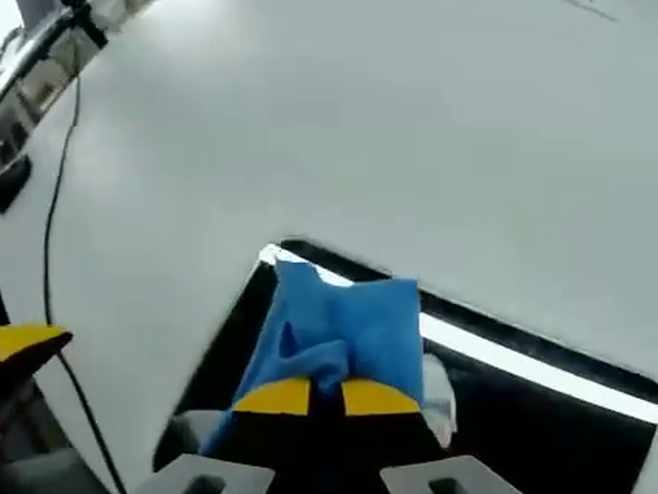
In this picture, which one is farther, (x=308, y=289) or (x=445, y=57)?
(x=445, y=57)

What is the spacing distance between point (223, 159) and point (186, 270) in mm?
79

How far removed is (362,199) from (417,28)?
176 mm

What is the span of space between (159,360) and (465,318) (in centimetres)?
16.1

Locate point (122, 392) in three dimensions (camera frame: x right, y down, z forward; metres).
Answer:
(-0.124, 0.092, 0.156)

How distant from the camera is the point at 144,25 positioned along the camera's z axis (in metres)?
0.397

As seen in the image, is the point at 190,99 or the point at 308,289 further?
the point at 190,99

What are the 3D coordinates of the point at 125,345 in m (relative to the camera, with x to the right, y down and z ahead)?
(-0.125, 0.063, 0.168)

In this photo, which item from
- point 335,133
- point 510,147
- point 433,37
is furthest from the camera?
point 433,37

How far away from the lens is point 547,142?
160 mm

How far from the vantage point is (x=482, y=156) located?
0.166 m

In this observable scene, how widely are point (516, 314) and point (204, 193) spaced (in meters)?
0.191

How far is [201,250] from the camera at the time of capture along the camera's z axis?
0.181 m

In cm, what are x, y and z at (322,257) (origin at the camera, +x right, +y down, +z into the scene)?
(-0.3, 0.5, 15.6)

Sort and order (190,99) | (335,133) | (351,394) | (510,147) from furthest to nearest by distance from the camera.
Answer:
(190,99) > (335,133) > (510,147) > (351,394)

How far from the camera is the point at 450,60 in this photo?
200mm

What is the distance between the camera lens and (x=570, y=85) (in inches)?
6.77

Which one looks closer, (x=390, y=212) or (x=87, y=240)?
(x=390, y=212)

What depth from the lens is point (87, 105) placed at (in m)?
0.319

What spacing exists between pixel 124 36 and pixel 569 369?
27.97 inches

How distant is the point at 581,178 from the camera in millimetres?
147

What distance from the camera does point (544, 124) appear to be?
165 millimetres

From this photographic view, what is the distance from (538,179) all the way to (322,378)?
0.501 feet
